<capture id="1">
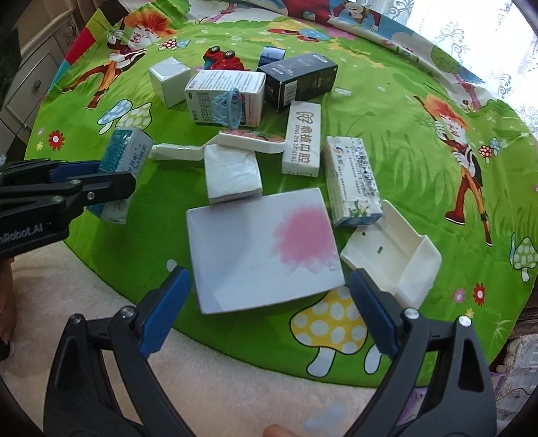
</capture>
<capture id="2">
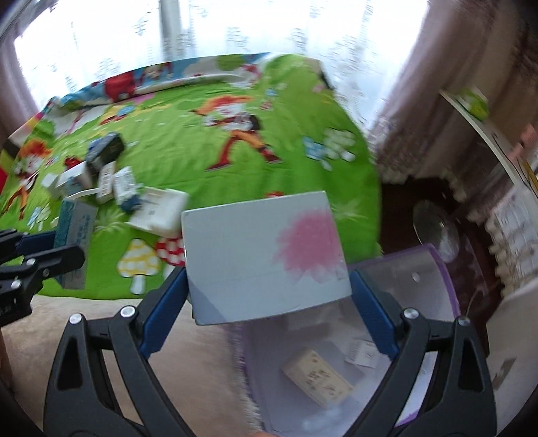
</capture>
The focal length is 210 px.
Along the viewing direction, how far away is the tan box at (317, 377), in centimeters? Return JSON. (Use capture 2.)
{"answer_cm": 21.7}
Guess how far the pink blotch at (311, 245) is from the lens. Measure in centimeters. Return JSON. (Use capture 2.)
{"answer_cm": 11.5}
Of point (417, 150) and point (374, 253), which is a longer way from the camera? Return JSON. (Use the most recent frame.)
{"answer": "point (417, 150)"}
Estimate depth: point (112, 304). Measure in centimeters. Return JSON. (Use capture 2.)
{"answer_cm": 17.1}
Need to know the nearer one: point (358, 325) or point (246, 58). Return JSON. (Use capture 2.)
{"answer": "point (358, 325)"}
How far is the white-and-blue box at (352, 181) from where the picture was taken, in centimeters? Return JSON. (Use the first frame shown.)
{"answer_cm": 14.8}
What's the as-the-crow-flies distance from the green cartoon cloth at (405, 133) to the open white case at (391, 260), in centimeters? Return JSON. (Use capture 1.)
{"answer_cm": 15.7}
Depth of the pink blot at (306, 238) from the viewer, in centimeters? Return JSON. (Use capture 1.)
{"answer_cm": 12.5}
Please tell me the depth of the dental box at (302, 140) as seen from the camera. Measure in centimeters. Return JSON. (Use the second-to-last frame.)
{"answer_cm": 16.6}
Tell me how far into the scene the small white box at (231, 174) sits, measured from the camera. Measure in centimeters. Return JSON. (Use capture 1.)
{"answer_cm": 12.5}
